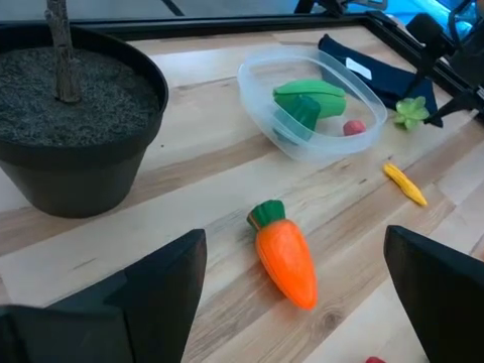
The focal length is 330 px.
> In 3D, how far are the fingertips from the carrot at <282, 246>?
15.1 centimeters.
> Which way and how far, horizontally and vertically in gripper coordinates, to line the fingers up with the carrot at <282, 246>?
Right: 0.4 centimeters / down: 7.8 centimeters.
